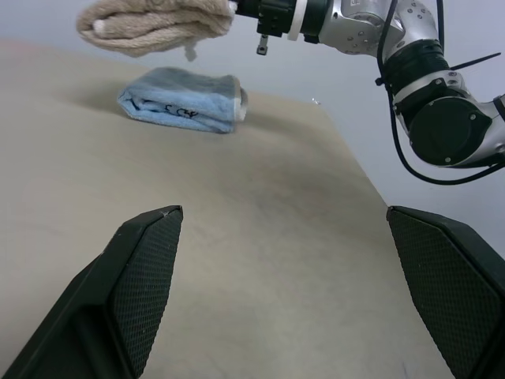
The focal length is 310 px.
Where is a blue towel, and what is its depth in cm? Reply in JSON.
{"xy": [182, 99], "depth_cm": 41.0}
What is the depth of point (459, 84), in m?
0.276
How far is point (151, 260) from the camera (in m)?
0.077
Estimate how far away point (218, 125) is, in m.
0.418
